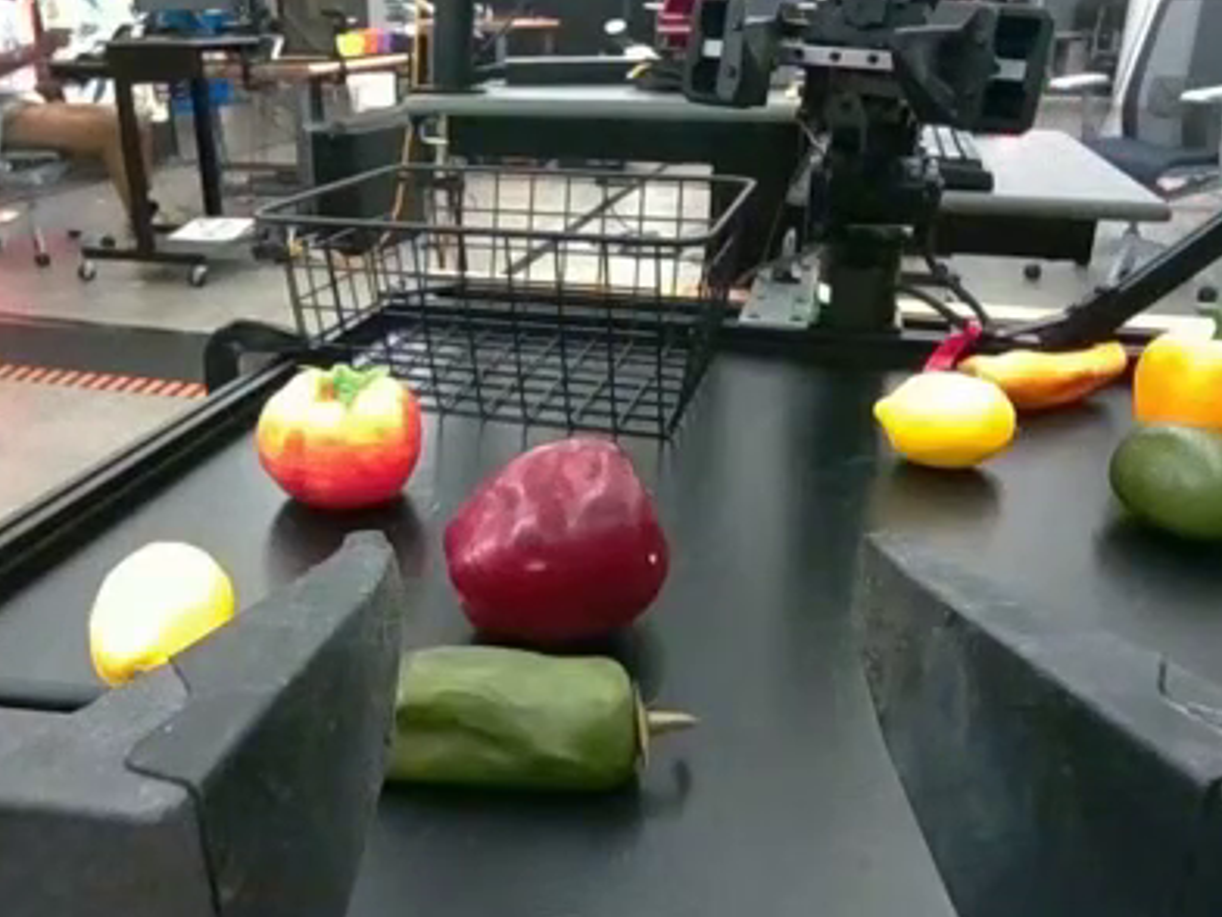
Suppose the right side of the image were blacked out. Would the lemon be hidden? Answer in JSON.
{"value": "no"}
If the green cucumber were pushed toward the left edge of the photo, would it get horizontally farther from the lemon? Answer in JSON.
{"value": "no"}
